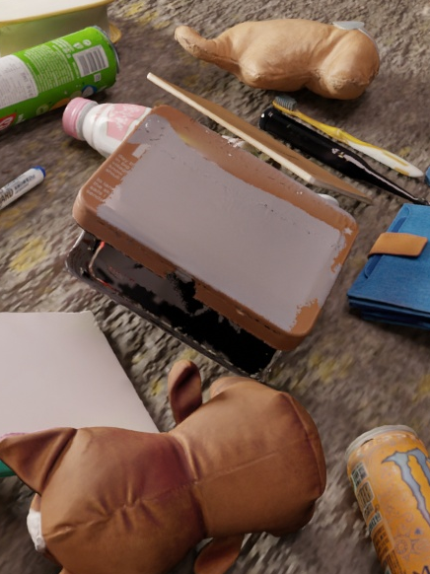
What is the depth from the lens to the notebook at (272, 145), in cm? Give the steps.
Edges: (148, 73), (365, 202)
Physical size parallel to the image plane: about 24.5 cm
Size in pixels = sqrt((365 - 148)^2 + (202 - 73)^2) = 252 px
Focal length: about 900 px
Distance = focal length * physical size / size in pixels = 900 * 24.5 / 252 = 87.5 cm
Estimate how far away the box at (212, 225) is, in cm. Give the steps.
Edges: (89, 178), (321, 313)
Physical size parallel to the image plane: about 19.2 cm
Size in pixels = sqrt((321 - 89)^2 + (313 - 178)^2) = 268 px
Distance = focal length * physical size / size in pixels = 900 * 19.2 / 268 = 64.5 cm
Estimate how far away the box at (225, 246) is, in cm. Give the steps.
Edges: (111, 193), (330, 290)
Physical size parallel to the image plane: about 20.4 cm
Size in pixels = sqrt((330 - 111)^2 + (290 - 193)^2) = 240 px
Distance = focal length * physical size / size in pixels = 900 * 20.4 / 240 = 76.5 cm
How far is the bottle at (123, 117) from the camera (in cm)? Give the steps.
Edges: (61, 123), (244, 146)
Physical size parallel to the image plane: about 17.9 cm
Size in pixels = sqrt((244 - 61)^2 + (146 - 123)^2) = 184 px
Distance = focal length * physical size / size in pixels = 900 * 17.9 / 184 = 87.6 cm
